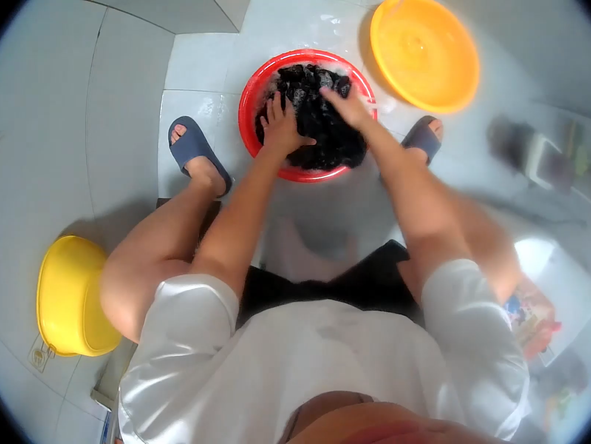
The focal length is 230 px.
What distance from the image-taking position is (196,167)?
60.0 centimetres

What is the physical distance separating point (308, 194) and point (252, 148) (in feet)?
0.777

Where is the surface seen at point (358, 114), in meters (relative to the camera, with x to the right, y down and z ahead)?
(0.128, -0.221, 0.418)

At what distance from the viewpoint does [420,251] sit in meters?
0.304

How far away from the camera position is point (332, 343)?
0.214 meters

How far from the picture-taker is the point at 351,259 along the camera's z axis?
2.333ft

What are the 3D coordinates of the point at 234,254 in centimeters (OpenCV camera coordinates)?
(-9.6, 5.1, 34.7)

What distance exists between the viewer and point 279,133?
0.468 metres

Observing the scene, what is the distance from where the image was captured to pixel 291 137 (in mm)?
472

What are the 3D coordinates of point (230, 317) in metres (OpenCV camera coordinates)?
(-0.090, 0.132, 0.287)

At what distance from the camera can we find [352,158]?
471 mm

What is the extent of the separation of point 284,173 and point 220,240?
0.339 m

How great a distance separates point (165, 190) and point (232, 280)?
1.802ft

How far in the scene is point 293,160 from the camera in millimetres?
613

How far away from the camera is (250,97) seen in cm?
52.2

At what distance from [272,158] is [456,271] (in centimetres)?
36.6
